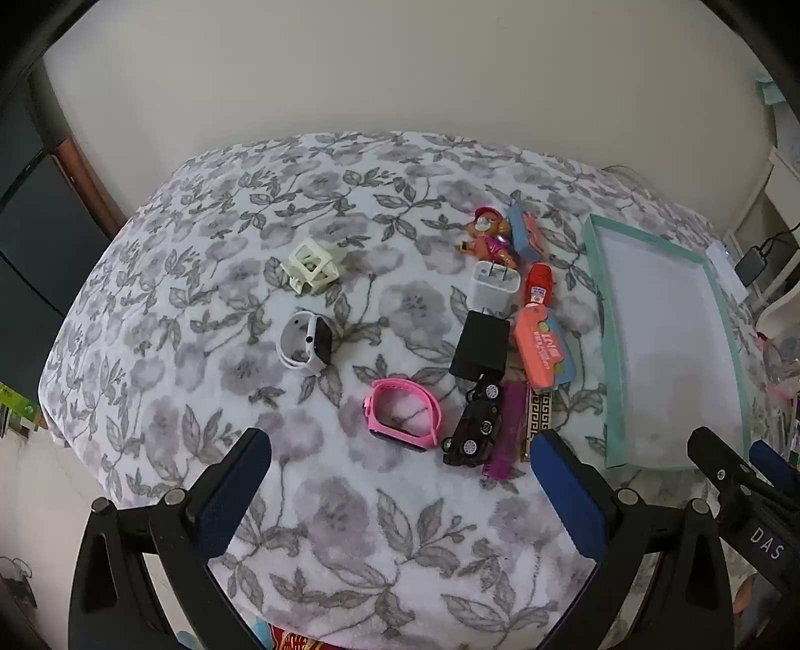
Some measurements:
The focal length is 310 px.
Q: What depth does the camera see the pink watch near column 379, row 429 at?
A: The pink watch near column 379, row 429 sits about 21.9 cm away.
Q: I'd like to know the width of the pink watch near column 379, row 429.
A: Around 6.0 cm, I'd say.
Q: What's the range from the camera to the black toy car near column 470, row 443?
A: Maybe 19.7 cm.
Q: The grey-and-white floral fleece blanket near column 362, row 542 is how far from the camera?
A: Close to 19.4 cm.
